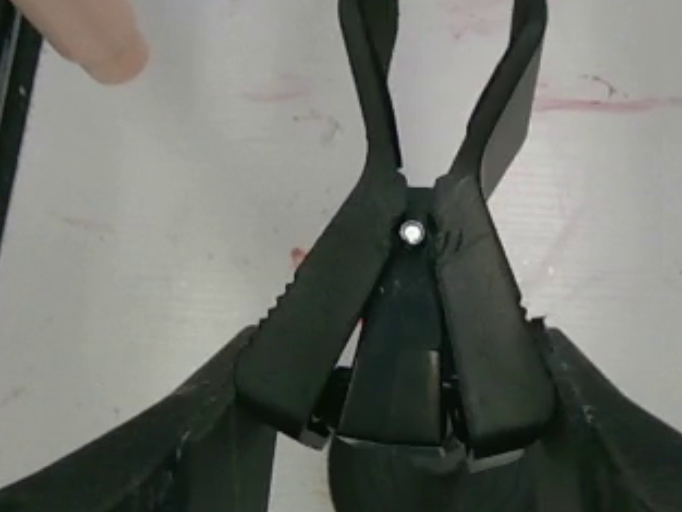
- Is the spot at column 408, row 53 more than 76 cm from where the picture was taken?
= No.
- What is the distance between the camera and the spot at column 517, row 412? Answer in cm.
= 11
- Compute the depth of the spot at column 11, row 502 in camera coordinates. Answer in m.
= 0.08
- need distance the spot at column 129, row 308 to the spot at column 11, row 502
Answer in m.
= 0.37
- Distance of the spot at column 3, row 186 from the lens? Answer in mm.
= 480
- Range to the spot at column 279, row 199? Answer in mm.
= 456
